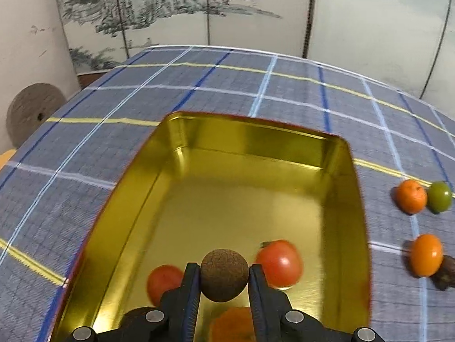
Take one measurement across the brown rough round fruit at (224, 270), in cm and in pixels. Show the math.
True size ~ 2.6 cm
Edges: (224, 302), (225, 248)
Size in pixels = sqrt((225 - 224)**2 + (302 - 248)**2) = 54 px
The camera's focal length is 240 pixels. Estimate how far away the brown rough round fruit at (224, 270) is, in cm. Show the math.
Distance = focal length * true size / size in pixels = 240 * 2.6 / 54 = 11.6 cm
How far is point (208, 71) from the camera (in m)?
0.395
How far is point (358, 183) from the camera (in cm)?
16.3
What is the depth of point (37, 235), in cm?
19.2
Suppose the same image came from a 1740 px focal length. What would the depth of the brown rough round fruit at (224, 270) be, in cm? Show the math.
Distance = focal length * true size / size in pixels = 1740 * 2.6 / 54 = 83.8 cm
